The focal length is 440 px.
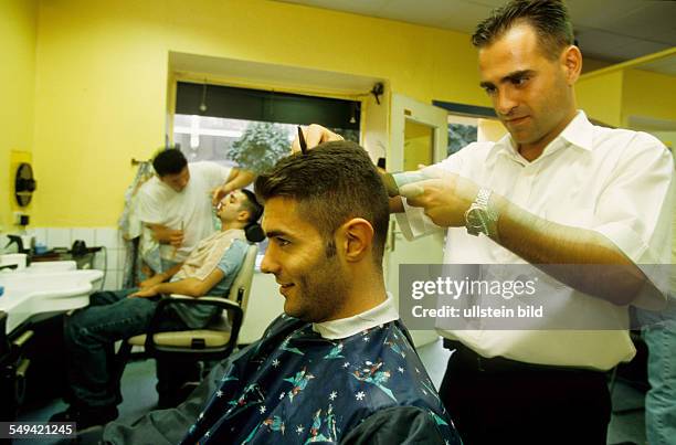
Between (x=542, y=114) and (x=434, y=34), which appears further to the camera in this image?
(x=434, y=34)

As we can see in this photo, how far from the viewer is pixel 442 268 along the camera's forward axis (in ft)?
4.26

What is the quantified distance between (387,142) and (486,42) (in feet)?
9.45

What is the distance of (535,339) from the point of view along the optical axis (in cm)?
100

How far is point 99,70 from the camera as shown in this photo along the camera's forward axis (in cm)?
324

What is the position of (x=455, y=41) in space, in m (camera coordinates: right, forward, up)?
(1.11, 4.12, 1.70)

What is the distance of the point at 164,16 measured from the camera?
11.0ft

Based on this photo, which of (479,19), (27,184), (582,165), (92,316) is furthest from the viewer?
(479,19)

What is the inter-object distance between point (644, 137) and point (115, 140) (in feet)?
10.9

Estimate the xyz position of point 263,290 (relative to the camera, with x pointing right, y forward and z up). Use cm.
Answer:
(-64, 375, -59)

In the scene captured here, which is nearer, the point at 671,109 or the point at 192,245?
the point at 192,245

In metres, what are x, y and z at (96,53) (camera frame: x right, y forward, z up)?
(-1.78, 3.23, 1.25)

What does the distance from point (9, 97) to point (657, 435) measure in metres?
4.00

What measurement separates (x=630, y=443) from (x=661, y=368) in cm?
63

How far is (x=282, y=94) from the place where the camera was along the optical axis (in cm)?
414

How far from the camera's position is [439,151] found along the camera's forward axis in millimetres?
3969

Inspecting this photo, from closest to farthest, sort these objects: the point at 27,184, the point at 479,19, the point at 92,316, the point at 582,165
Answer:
1. the point at 582,165
2. the point at 92,316
3. the point at 27,184
4. the point at 479,19

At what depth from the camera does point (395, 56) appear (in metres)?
3.94

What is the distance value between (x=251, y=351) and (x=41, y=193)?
2.79m

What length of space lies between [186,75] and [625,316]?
382cm

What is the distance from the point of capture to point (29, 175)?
297 centimetres

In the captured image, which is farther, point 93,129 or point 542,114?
point 93,129

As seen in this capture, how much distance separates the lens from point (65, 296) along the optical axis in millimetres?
1753
